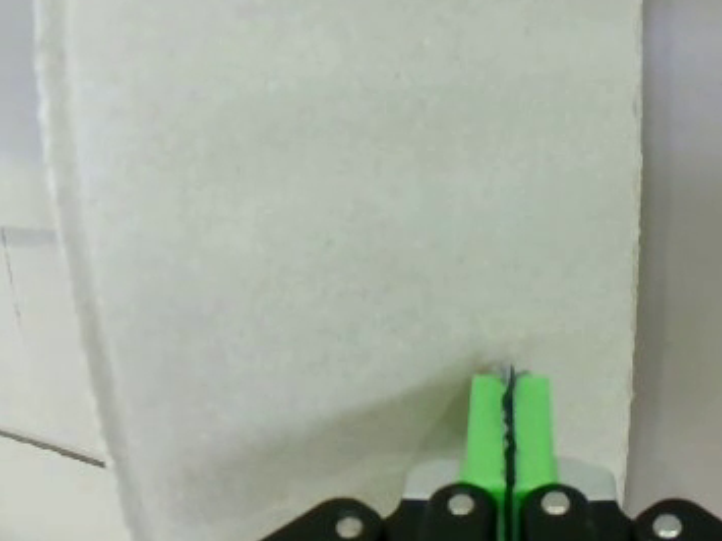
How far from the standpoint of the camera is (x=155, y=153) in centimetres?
11.1

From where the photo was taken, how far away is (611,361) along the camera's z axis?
0.571 ft

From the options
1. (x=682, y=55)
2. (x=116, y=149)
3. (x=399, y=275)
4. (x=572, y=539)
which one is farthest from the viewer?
(x=682, y=55)

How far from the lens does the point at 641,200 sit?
178 mm

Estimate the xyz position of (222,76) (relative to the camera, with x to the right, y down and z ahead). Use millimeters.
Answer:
(-23, -31, 112)

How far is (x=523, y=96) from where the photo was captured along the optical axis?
140 millimetres

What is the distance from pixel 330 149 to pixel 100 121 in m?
0.039

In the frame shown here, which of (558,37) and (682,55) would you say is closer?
(558,37)

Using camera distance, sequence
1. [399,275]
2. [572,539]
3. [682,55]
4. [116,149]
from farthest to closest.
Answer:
1. [682,55]
2. [399,275]
3. [116,149]
4. [572,539]

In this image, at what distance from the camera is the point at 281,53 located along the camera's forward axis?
0.116m

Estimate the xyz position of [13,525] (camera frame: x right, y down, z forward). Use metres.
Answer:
(-0.173, 0.125, 0.313)

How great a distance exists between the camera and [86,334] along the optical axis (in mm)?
118

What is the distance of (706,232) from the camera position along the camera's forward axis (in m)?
0.174

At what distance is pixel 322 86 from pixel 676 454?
0.496 ft

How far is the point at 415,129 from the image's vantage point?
13.1 cm

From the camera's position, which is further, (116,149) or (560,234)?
(560,234)

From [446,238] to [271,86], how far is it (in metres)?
0.046

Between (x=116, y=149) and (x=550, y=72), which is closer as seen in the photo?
(x=116, y=149)

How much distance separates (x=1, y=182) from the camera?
0.806ft

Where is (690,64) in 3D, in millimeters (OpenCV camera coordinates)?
(82, -51, 162)

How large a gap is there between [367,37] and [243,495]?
0.285ft

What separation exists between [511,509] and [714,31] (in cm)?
12.7

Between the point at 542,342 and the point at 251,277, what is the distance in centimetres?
7.1
